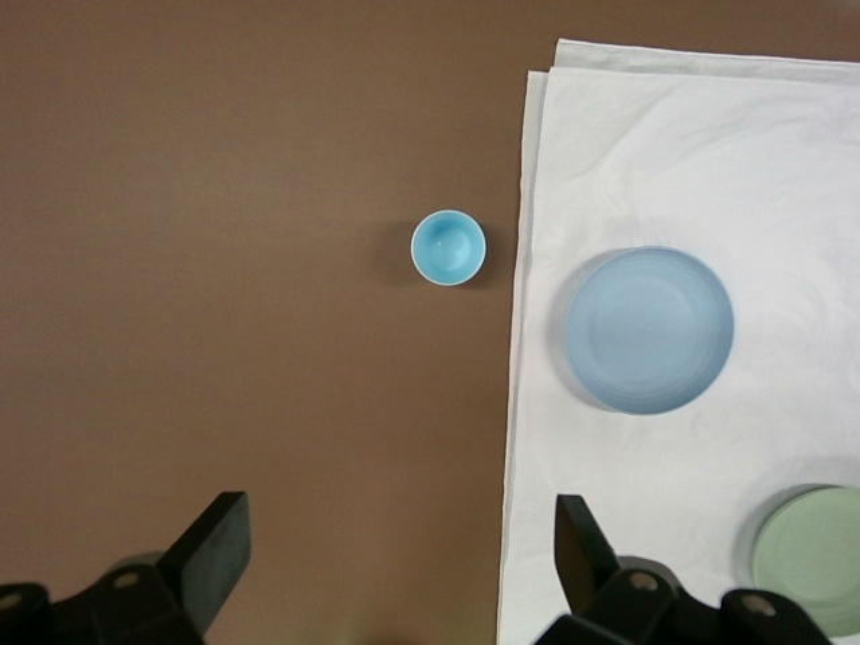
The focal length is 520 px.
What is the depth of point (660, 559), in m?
0.66
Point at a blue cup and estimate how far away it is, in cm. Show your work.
Location: (449, 245)
Edge pixels: (448, 210), (448, 285)
Size in pixels = 285 − 210 = 75 px
Actual size ≈ 8.4 cm
Depth = focal length × actual size / size in pixels = 520 × 8.4 / 75 = 58.2 cm
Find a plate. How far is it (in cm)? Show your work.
Location: (649, 325)
Edge pixels: (565, 330), (733, 330)
Size in pixels = 733 − 565 = 168 px
Actual size ≈ 19.7 cm
Depth = focal length × actual size / size in pixels = 520 × 19.7 / 168 = 61.0 cm
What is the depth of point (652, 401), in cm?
61.9
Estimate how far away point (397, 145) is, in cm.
60.1
